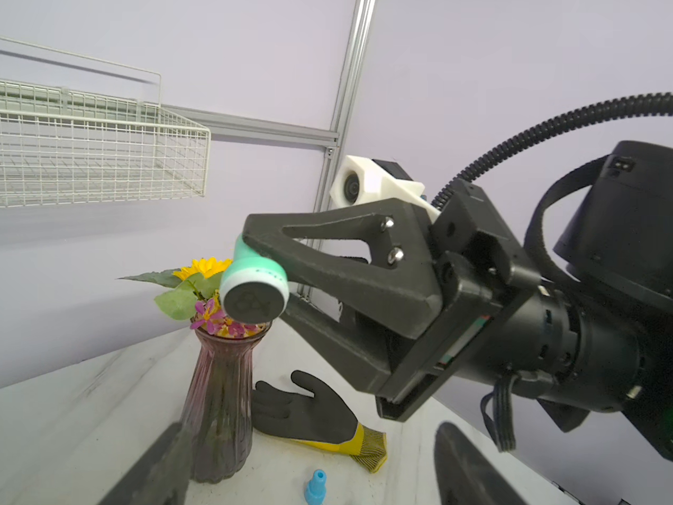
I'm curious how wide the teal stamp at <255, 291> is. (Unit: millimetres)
26
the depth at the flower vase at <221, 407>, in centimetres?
43.5
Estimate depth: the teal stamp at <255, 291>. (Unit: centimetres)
13.2
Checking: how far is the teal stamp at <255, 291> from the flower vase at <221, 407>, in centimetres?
36.2
